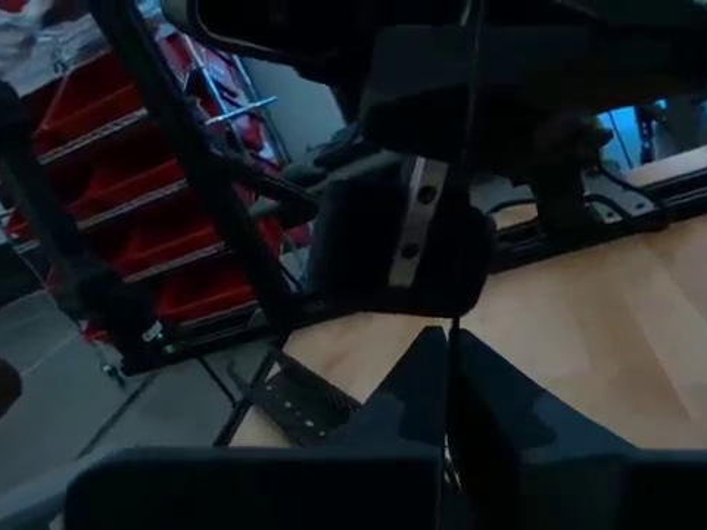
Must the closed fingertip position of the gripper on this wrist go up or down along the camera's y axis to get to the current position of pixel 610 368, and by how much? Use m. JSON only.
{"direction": "down", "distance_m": 0.058}

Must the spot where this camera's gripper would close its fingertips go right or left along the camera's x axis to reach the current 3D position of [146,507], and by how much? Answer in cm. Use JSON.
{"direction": "left", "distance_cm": 3.8}

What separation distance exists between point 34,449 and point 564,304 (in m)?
2.883

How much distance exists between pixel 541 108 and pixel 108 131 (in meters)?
2.340

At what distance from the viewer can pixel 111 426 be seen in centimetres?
242.9

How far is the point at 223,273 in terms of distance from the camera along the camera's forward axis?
8.023ft

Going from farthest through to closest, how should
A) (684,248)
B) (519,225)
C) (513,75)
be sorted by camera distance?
(519,225) > (684,248) > (513,75)

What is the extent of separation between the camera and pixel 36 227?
593 mm

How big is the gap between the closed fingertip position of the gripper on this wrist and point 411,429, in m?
0.048

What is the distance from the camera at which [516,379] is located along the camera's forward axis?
0.076m

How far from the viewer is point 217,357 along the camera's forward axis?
0.682 meters

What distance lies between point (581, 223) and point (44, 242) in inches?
24.55

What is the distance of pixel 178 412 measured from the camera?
2263 millimetres

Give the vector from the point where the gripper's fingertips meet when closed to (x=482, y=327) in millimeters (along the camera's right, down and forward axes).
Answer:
(104, 42, 347)

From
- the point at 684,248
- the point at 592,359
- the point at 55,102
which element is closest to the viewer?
the point at 592,359

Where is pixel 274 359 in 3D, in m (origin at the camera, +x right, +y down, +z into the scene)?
(-0.088, 0.109, 0.557)

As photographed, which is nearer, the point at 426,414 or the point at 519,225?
the point at 426,414

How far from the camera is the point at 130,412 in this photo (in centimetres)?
248.0

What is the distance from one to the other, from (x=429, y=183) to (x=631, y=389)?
249 millimetres

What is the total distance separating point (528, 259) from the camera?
51.7 centimetres

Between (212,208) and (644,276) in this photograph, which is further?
(212,208)

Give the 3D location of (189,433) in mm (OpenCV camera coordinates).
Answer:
(-677, 703, 2049)

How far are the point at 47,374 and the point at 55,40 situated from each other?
2282mm

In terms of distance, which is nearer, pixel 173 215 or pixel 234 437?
pixel 234 437

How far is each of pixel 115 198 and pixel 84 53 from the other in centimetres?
68.5

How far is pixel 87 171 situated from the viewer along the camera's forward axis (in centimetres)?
237.7

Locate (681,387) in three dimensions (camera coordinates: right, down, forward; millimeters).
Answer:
(216, 81, 292)
